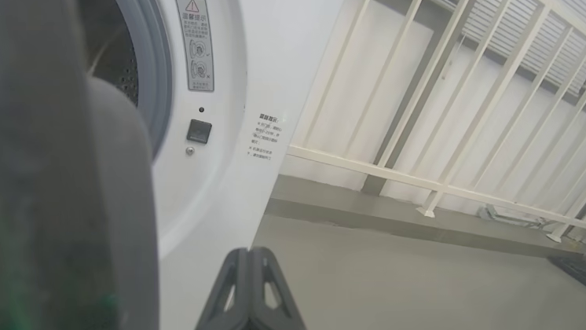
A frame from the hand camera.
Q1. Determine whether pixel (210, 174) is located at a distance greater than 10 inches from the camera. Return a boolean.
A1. True

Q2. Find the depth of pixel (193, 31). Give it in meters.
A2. 0.338 meters.

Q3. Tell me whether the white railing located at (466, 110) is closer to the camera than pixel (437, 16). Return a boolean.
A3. False

